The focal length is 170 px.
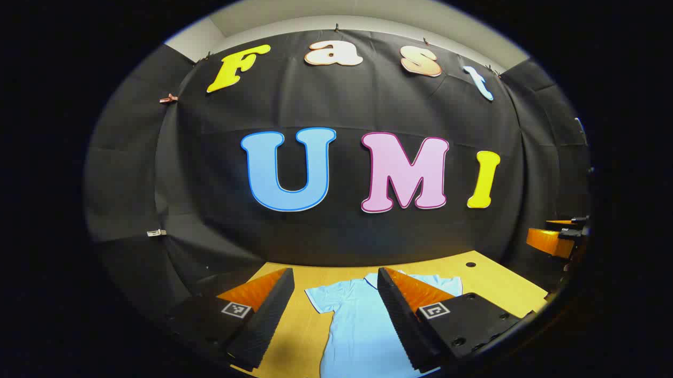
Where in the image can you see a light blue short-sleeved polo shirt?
(359,329)

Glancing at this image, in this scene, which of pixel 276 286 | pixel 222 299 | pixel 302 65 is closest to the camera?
pixel 222 299

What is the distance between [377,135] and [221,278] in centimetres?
95.8

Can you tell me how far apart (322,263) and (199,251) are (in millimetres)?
555

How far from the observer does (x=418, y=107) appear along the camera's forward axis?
536 mm

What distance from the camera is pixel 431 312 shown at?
54 millimetres

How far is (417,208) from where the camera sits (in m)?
0.591

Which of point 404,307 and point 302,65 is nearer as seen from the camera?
point 404,307

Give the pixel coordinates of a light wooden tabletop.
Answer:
[498,275]

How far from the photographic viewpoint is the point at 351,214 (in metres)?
0.596

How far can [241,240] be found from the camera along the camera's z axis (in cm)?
62.4

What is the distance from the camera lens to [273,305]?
0.084 metres

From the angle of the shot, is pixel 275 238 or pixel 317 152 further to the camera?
pixel 275 238

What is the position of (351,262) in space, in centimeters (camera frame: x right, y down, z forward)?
(6.1, 34.9, 66.6)

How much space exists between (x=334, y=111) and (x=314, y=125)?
89 mm

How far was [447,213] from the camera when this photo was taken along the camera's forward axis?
1.942 feet

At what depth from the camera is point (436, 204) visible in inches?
23.05

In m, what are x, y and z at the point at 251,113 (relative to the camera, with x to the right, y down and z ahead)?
(-0.317, -0.324, 0.533)

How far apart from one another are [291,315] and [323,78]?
92.2cm
